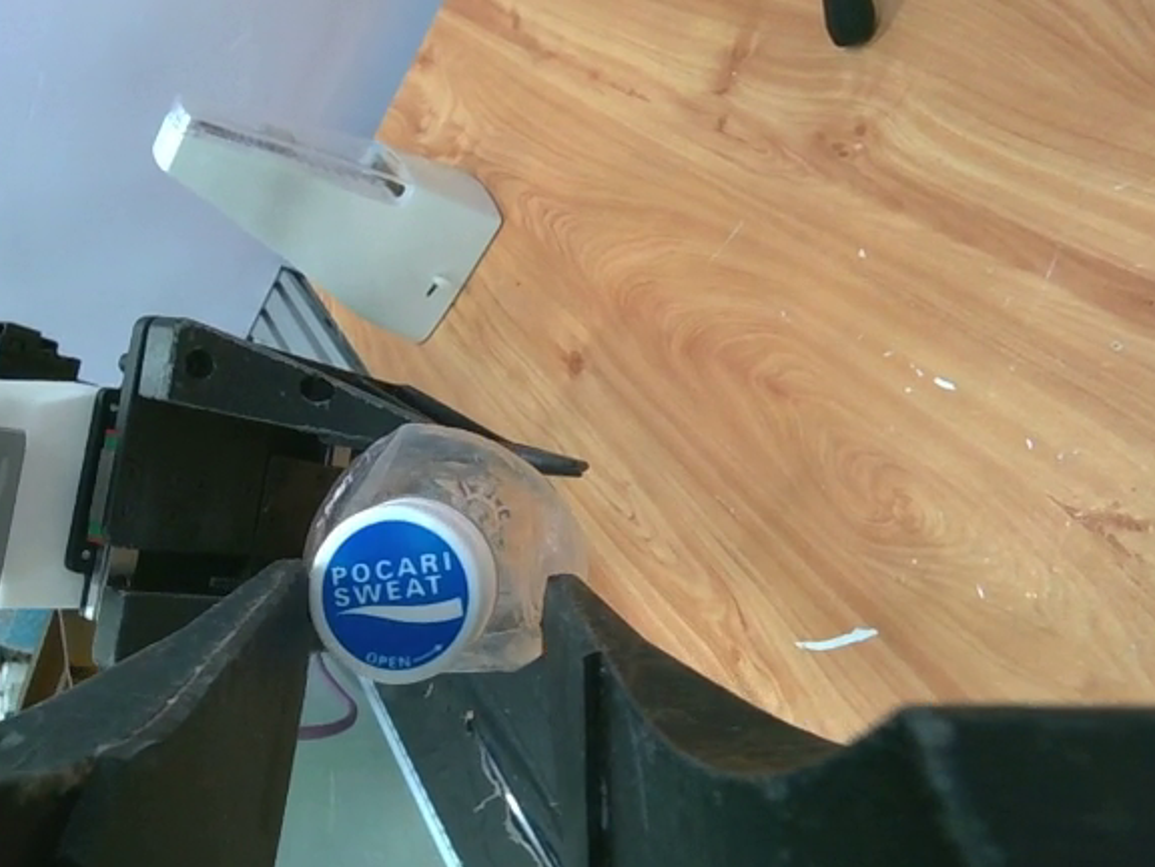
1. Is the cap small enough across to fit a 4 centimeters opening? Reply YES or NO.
YES
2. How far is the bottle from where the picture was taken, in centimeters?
Approx. 13.2 centimeters
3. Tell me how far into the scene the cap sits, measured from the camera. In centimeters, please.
Approx. 13.3 centimeters
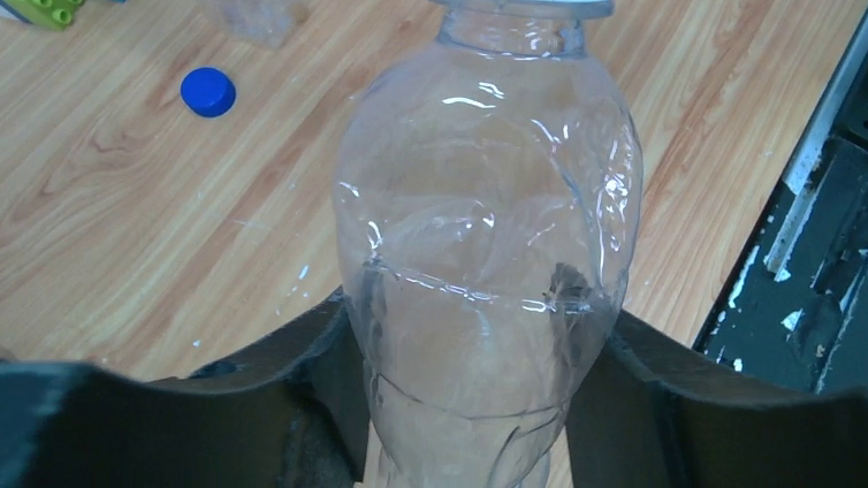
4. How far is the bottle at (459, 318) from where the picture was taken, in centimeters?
Approx. 8.7 centimeters
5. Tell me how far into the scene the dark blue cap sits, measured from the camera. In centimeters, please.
Approx. 30.8 centimeters
